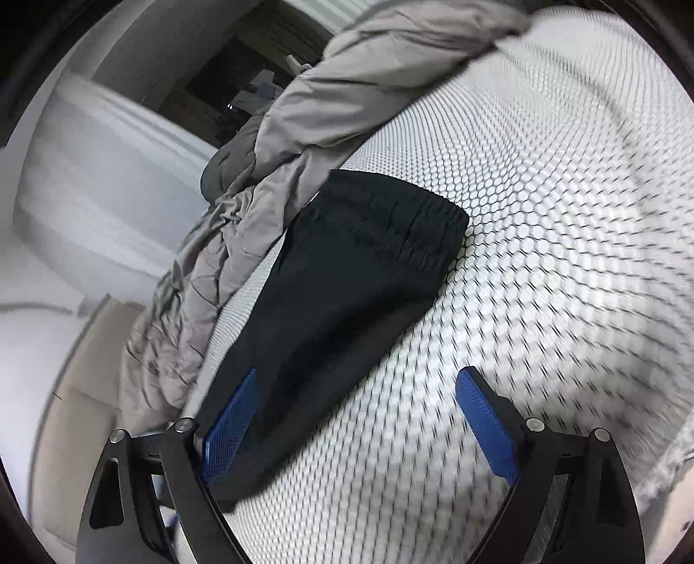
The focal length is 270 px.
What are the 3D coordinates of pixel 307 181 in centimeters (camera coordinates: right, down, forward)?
(-11.0, -26.1, 55.8)

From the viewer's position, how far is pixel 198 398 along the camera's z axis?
61.0 cm

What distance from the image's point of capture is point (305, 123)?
468 mm

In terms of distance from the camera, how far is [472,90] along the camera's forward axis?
0.867 feet

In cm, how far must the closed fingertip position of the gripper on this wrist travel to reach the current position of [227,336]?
56.9

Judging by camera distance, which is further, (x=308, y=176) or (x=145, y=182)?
(x=145, y=182)

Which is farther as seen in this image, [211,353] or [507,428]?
[211,353]

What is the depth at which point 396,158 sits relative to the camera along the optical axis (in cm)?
33.8

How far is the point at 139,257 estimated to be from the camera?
4.987 ft

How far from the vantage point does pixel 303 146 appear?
0.527 metres

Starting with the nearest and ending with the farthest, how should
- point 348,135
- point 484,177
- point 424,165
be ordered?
point 484,177 < point 424,165 < point 348,135

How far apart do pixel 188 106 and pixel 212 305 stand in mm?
3573

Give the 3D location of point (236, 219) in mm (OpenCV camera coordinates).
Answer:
(-337, -218, 678)

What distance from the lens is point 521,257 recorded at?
13.6cm

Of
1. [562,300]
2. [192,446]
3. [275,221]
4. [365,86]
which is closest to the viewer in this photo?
[192,446]

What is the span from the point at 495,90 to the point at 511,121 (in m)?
0.098

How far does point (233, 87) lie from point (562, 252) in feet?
14.233

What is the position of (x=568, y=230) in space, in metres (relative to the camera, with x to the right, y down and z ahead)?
(0.123, -0.039, 0.116)

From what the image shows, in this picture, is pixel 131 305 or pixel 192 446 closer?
pixel 192 446

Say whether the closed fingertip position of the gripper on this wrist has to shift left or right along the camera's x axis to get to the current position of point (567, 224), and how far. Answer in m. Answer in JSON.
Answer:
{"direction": "right", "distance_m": 0.123}

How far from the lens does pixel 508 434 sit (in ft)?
0.218

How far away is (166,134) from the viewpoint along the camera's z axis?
117.3 centimetres

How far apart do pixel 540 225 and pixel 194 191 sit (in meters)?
1.962

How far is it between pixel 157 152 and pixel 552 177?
2006mm

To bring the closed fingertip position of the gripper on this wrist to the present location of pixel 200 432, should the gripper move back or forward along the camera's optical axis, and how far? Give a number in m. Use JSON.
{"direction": "back", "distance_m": 0.062}

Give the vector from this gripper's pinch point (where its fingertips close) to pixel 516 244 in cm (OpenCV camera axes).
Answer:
(9.8, -7.0, 1.3)

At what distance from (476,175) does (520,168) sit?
1.73 inches
